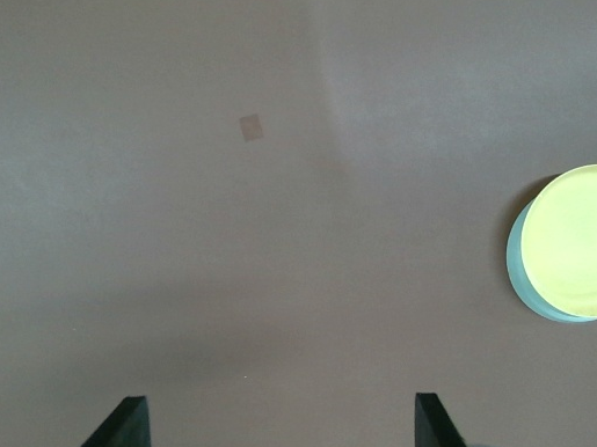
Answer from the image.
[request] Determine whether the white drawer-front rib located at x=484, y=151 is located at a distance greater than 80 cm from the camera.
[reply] This image doesn't seem to have a white drawer-front rib in it.
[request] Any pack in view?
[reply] no
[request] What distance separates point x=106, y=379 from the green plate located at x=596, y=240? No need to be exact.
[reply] Best guess: 65 cm.
